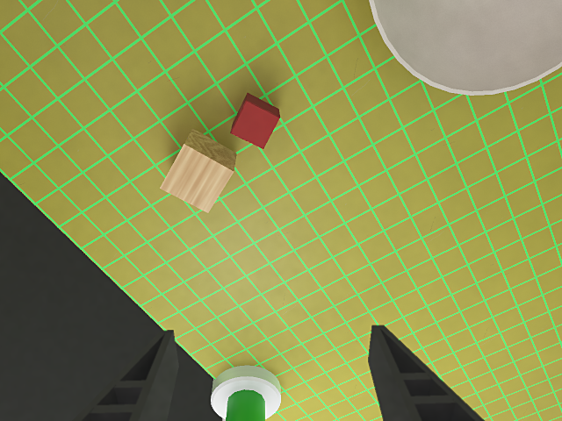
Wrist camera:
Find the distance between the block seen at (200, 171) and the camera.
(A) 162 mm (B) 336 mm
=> B
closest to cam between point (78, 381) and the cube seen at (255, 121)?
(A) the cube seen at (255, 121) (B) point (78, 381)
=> A
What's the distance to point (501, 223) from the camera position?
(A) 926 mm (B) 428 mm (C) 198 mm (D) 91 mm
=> B
